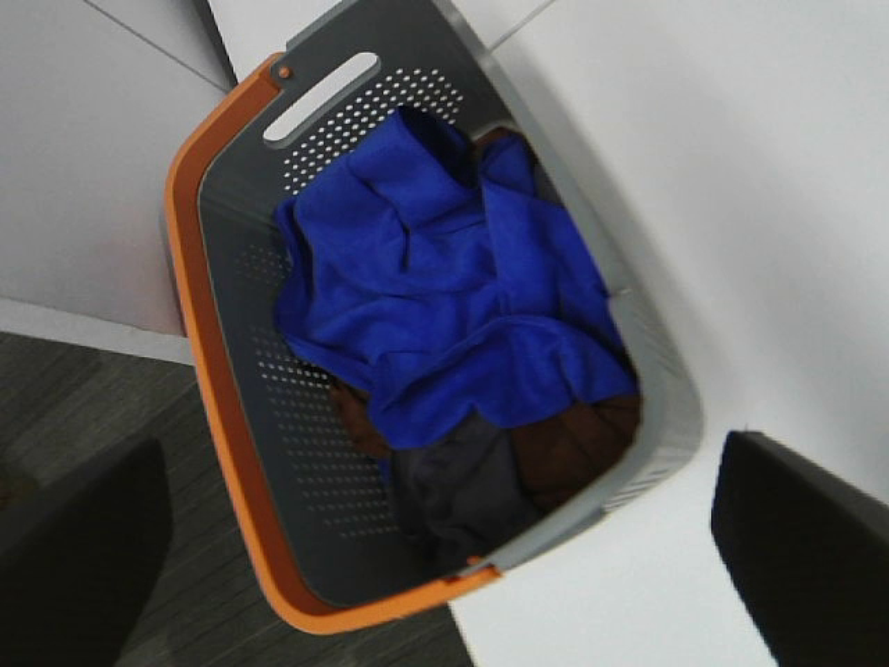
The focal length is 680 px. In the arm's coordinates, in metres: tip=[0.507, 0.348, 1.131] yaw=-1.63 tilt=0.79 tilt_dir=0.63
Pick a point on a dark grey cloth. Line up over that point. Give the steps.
Dark grey cloth: pixel (467, 487)
Spot straight below the gripper: (753, 468)
Gap right in the picture ≈ -0.175 m
Gap up in the picture ≈ -0.016 m
Picture right, in the arm's axes = (cos(yaw), sin(yaw)) = (cos(-1.63), sin(-1.63)) = (-0.059, -0.998)
Picture up, in the arm's axes = (-sin(yaw), cos(yaw)) = (0.998, -0.059)
Move = gap right * picture right + gap up * picture up = -0.175 * (-0.059, -0.998) + (-0.016) * (0.998, -0.059) = (-0.006, 0.176) m
New position = tip + move = (0.507, 0.348) + (-0.006, 0.176) = (0.501, 0.524) m
Length of the move = sqrt((-0.006)^2 + 0.176^2) = 0.176 m
Lined up to begin with (within 0.02 m)? 0.176 >= 0.02, so no
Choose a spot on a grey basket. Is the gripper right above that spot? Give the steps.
Grey basket: pixel (209, 348)
Spot straight below the gripper: (753, 468)
Gap right in the picture ≈ -0.310 m
Gap up in the picture ≈ 0.074 m
Picture right, in the arm's axes = (cos(yaw), sin(yaw)) = (cos(-1.63), sin(-1.63)) = (-0.059, -0.998)
Picture up, in the arm's axes = (-sin(yaw), cos(yaw)) = (0.998, -0.059)
Move = gap right * picture right + gap up * picture up = -0.310 * (-0.059, -0.998) + 0.074 * (0.998, -0.059) = (0.092, 0.305) m
New position = tip + move = (0.507, 0.348) + (0.092, 0.305) = (0.599, 0.653) m
Length of the move = sqrt(0.092^2 + 0.305^2) = 0.319 m
Lined up (within 0.02 m)? 0.319 >= 0.02, so no
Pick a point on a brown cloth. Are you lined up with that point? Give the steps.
Brown cloth: pixel (577, 446)
Spot straight below the gripper: (753, 468)
Gap right in the picture ≈ -0.101 m
Gap up in the picture ≈ 0.012 m
Picture right, in the arm's axes = (cos(yaw), sin(yaw)) = (cos(-1.63), sin(-1.63)) = (-0.059, -0.998)
Picture up, in the arm's axes = (-sin(yaw), cos(yaw)) = (0.998, -0.059)
Move = gap right * picture right + gap up * picture up = -0.101 * (-0.059, -0.998) + 0.012 * (0.998, -0.059) = (0.018, 0.100) m
New position = tip + move = (0.507, 0.348) + (0.018, 0.100) = (0.525, 0.448) m
Length of the move = sqrt(0.018^2 + 0.100^2) = 0.102 m
Lined up (within 0.02 m)? 0.102 >= 0.02, so no
